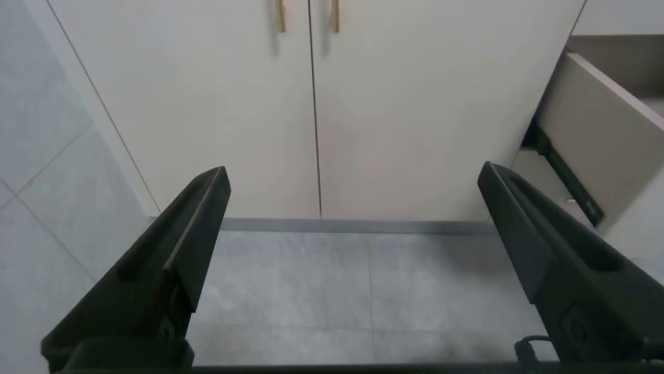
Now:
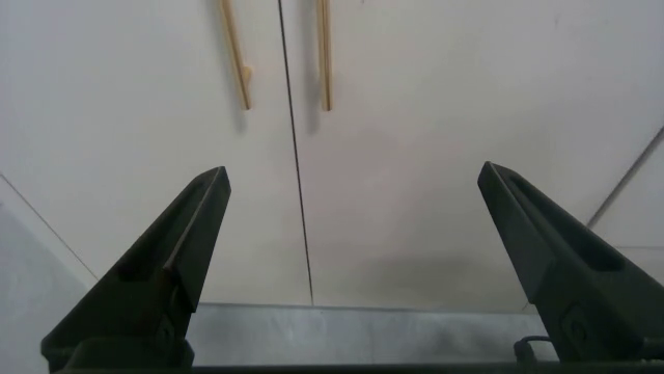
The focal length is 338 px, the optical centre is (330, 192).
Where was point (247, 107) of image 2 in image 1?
[282, 29]
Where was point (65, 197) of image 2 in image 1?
[147, 108]
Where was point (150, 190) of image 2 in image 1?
[209, 101]
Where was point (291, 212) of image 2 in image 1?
[307, 121]
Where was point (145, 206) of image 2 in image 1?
[203, 116]
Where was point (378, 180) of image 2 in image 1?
[369, 92]
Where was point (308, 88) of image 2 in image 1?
[323, 19]
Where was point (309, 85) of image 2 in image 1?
[324, 17]
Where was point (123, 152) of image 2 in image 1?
[195, 68]
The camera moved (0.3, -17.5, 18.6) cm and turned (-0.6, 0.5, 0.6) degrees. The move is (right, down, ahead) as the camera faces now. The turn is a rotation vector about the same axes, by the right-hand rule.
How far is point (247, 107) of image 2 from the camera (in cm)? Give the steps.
Same point in image 1: (282, 29)
Lens distortion: small
Corrected for the turn = (282, 29) rotated by (0.6, -0.5, -0.6) degrees = (277, 25)
Shift in y = 25 - 107 = -82 px
Pixels from centre = 25 - 192 = -167 px
Depth = (focal length * move down - pixels from centre * move ahead) / shift = (338 * (-17.5) - (-167) * 18.6) / (-82) = (-5915 - (-3106.2)) / (-82) = -2808.8 / (-82) = 34.3 cm
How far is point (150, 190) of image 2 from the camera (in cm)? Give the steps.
Same point in image 1: (209, 101)
Lens distortion: small
Corrected for the turn = (209, 101) rotated by (0.6, -0.5, -0.6) degrees = (204, 98)
Shift in y = 98 - 190 = -92 px
Pixels from centre = 98 - 192 = -94 px
Depth = (focal length * move down - pixels from centre * move ahead) / shift = (338 * (-17.5) - (-94) * 18.6) / (-92) = (-5915 - (-1748.4)) / (-92) = -4166.6 / (-92) = 45.3 cm
